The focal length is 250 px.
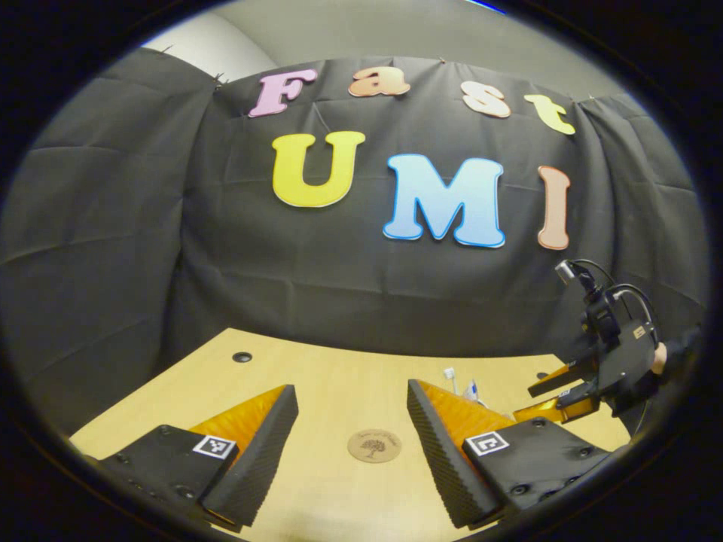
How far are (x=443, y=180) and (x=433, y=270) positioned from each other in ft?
1.21

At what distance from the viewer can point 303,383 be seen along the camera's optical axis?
542 millimetres

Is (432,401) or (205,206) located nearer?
(432,401)

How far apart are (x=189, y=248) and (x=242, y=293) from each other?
36.3 centimetres

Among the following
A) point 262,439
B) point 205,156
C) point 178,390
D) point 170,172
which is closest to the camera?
point 262,439

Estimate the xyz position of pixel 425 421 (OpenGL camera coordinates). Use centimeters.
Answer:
(3.3, -8.6, -9.4)

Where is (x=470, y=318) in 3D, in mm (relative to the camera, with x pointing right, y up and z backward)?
(390, -189, -773)

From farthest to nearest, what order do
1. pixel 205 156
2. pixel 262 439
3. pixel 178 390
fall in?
pixel 205 156 → pixel 178 390 → pixel 262 439

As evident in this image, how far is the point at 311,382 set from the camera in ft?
1.81

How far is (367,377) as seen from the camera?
602 millimetres

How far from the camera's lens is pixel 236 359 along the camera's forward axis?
0.59m

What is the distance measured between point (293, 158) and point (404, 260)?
0.62 m

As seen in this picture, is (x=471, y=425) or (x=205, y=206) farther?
(x=205, y=206)

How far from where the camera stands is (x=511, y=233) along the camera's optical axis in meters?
0.71

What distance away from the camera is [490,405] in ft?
1.46

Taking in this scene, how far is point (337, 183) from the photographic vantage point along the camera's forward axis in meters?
0.83

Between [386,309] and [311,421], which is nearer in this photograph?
[311,421]

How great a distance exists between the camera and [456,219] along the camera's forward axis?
2.485 feet

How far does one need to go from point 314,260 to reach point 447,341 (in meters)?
0.59

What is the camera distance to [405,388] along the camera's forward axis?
0.56 meters

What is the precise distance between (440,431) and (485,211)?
82.0 cm

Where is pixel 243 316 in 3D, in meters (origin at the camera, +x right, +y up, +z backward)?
(-0.489, -0.215, -0.888)

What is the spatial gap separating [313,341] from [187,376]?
19.75 inches
